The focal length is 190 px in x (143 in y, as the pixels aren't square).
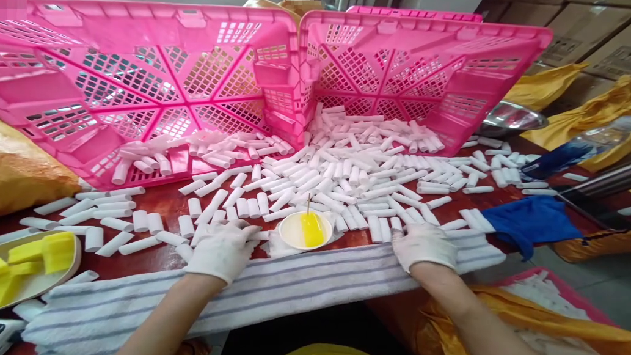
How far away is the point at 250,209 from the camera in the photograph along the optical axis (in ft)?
1.290

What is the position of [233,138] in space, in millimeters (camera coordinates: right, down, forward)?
(-237, -147, 561)

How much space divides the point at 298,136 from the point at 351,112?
0.880 ft

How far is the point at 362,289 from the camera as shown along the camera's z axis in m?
0.284

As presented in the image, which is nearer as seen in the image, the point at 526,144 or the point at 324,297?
the point at 324,297

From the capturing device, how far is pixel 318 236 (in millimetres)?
341

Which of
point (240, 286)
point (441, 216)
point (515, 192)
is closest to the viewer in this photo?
point (240, 286)

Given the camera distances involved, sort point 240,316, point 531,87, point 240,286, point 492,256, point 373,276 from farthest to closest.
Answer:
point 531,87 > point 492,256 > point 373,276 > point 240,286 > point 240,316

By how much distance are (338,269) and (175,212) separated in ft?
1.198

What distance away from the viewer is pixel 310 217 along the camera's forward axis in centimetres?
36.7

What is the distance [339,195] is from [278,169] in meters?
0.175

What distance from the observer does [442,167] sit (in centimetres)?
57.4

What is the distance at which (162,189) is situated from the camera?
0.432 metres

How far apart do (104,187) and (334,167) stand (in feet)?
1.714

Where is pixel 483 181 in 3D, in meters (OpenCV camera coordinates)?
(0.472, 0.019, 0.567)

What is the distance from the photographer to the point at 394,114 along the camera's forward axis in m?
0.687

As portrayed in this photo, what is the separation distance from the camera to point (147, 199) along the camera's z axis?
412mm

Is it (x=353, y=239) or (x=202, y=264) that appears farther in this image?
(x=353, y=239)

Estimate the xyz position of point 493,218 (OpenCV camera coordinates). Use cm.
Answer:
(39.5, 12.4, 43.5)

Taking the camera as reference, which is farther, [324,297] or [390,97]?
[390,97]

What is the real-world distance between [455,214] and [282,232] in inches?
15.96

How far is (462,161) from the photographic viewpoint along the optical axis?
61.1 centimetres

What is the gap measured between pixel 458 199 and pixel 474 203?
3.9 cm
